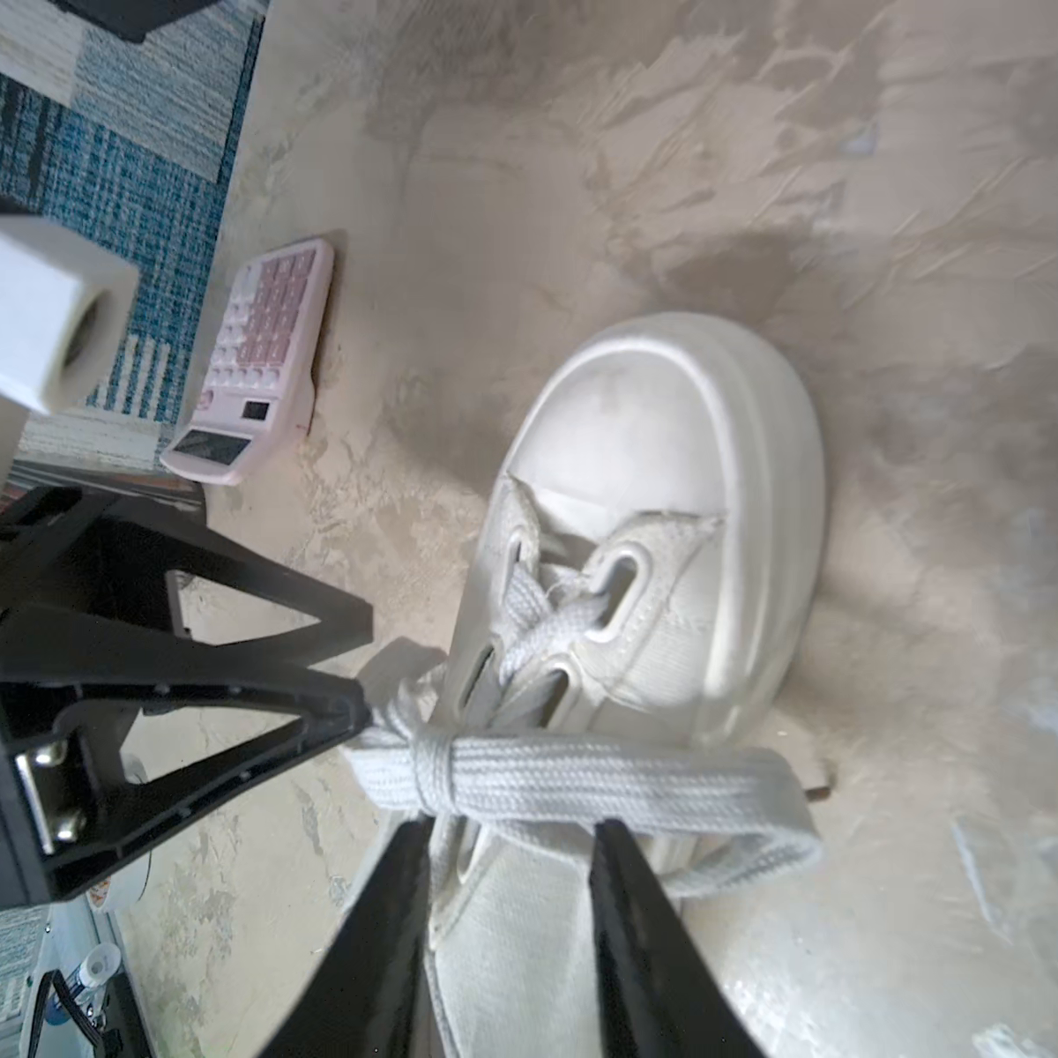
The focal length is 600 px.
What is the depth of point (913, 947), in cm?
14.2
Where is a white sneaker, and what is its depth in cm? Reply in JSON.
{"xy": [646, 560], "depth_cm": 14.0}
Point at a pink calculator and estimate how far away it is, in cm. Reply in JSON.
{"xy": [252, 413], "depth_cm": 34.9}
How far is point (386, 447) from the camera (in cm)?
30.2
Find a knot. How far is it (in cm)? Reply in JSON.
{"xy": [435, 740], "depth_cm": 14.4}
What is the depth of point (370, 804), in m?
0.29
